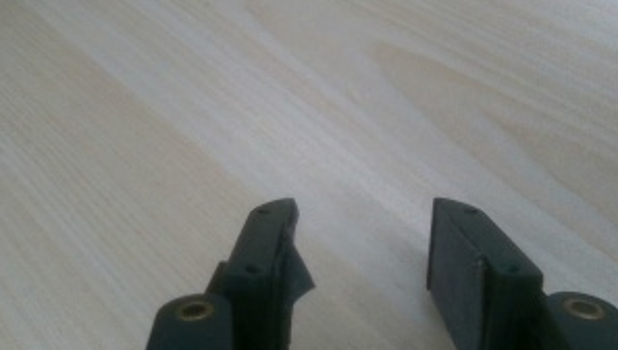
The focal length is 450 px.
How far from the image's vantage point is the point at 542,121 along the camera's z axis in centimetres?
13.2

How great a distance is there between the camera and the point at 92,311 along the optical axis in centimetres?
13.9

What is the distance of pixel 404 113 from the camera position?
144 mm

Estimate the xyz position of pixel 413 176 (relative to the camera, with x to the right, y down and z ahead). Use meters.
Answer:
(0.031, 0.000, 0.134)

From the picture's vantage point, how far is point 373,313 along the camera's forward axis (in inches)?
4.68

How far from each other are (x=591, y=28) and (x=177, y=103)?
14.0cm

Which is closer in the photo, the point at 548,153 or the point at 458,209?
the point at 458,209

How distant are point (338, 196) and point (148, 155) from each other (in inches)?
2.76

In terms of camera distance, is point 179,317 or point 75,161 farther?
point 75,161

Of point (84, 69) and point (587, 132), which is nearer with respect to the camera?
point (587, 132)

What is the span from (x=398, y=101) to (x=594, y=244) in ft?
0.23

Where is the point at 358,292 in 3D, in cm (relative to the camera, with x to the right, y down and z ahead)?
(1.4, 3.2, 12.2)

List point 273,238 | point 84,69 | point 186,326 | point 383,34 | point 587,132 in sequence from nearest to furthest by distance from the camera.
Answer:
point 186,326
point 273,238
point 587,132
point 383,34
point 84,69

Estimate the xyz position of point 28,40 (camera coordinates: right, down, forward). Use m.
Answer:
(-0.121, -0.058, 0.201)

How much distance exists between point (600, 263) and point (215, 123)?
12.3cm

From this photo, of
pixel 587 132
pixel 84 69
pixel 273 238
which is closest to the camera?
pixel 273 238

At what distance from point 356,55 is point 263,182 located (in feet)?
0.18

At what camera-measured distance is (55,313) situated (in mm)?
141

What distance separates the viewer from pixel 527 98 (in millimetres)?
136

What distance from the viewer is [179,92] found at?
6.66 inches

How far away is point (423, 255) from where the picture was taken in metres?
0.12

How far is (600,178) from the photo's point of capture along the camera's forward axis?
12.1 centimetres

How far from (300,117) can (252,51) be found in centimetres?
3.6
